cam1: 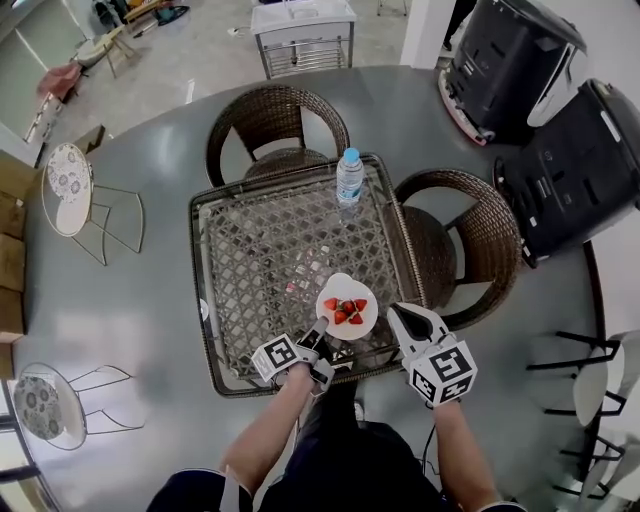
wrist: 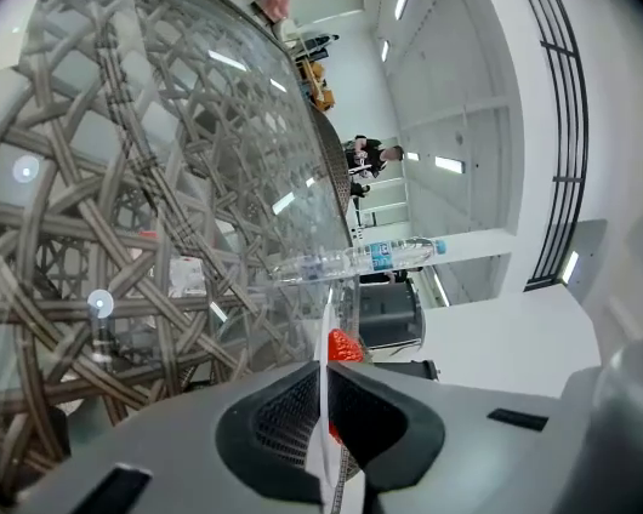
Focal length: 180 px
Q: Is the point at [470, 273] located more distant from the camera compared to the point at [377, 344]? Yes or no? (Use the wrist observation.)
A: Yes.
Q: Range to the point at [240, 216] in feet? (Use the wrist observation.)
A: 0.4
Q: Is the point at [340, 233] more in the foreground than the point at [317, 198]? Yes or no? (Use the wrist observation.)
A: No.
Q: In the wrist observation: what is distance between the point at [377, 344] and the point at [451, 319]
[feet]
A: 3.6
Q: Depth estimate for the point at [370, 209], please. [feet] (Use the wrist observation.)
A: 19.5
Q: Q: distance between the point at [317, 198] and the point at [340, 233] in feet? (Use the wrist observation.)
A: 0.5
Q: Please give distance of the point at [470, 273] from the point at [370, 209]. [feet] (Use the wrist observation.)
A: 12.5
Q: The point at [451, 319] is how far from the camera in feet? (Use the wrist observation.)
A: 5.9
